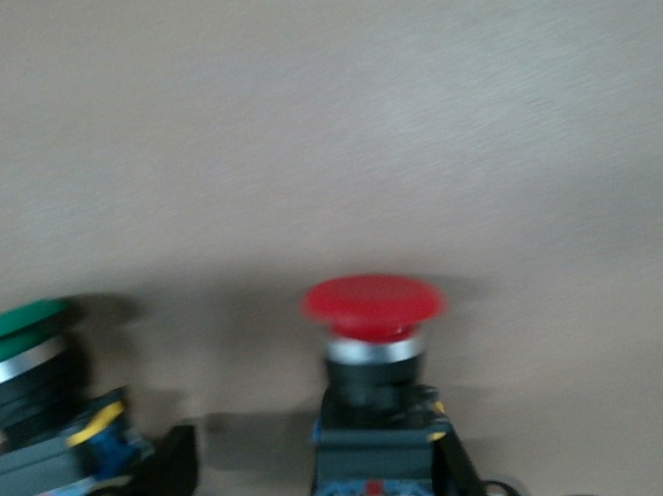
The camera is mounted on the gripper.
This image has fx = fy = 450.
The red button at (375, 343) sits 6 centimeters from the gripper's fingertips.
